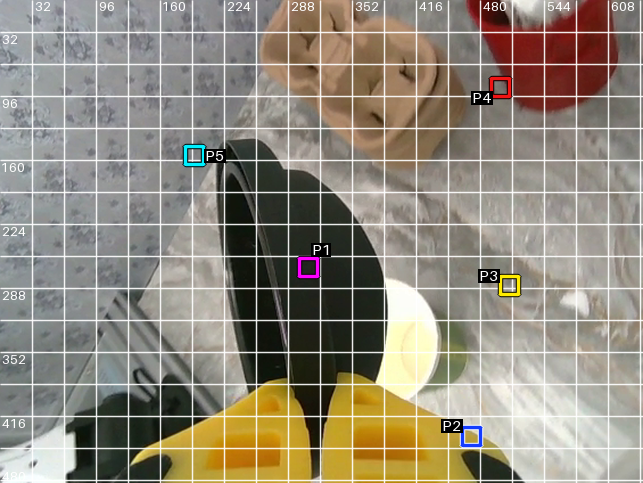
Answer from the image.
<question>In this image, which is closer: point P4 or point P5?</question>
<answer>Point P4.</answer>
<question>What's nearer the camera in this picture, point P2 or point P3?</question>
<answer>Point P2.</answer>
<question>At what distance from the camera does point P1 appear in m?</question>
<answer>Roughly 0.088m.</answer>
